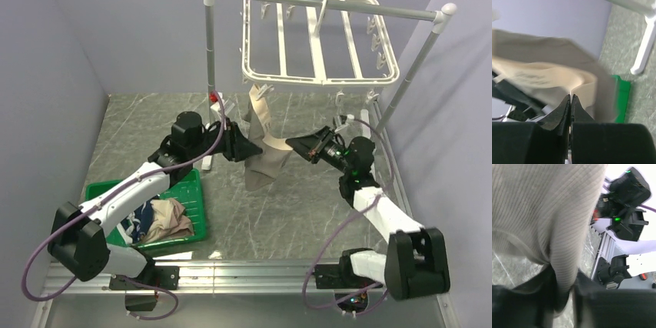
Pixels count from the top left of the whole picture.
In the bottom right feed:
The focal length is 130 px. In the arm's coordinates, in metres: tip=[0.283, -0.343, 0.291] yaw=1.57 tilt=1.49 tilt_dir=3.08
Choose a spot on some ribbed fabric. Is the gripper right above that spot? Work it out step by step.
Ribbed fabric: pixel (546, 215)
Where the gripper would land: (507, 302)
Error right in the picture ≈ -0.048 m (measured in the arm's xy plane; from this camera angle, the point appears right of the landing spot)
Error up in the picture ≈ -0.003 m
Picture right, in the arm's axes = (cos(yaw), sin(yaw)) = (cos(1.57), sin(1.57)) = (0.001, 1.000)
Picture up, in the arm's axes = (-sin(yaw), cos(yaw)) = (-1.000, 0.001)
Move = error right · picture right + error up · picture up = -0.048 · (0.001, 1.000) + (-0.003) · (-1.000, 0.001) = (0.003, -0.048) m
New position = tip + move = (0.283, -0.343) + (0.003, -0.048) = (0.286, -0.391) m
Distance to move = √(0.003² + (-0.048)²) = 0.048 m
Lined up (within 0.02 m)? 0.048 ≥ 0.02, so no
